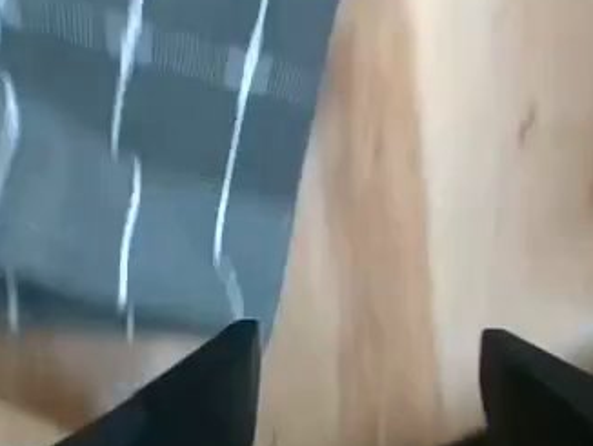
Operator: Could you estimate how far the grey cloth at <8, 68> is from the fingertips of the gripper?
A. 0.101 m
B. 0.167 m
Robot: A
